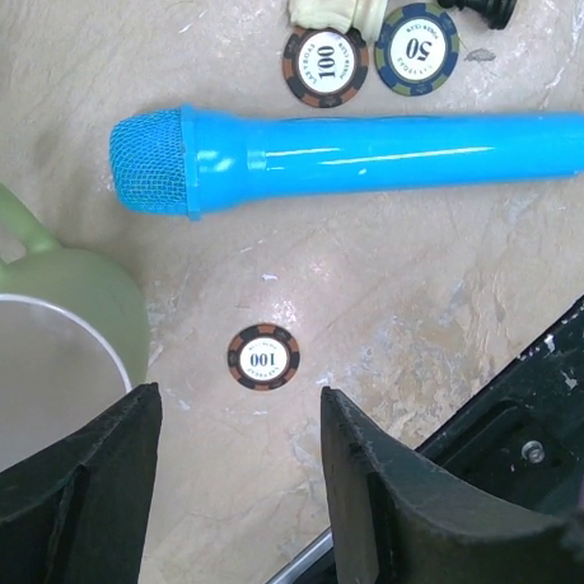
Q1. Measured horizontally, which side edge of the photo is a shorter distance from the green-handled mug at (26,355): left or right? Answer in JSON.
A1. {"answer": "left"}

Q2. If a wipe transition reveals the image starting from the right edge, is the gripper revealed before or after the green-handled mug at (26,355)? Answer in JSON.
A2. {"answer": "before"}

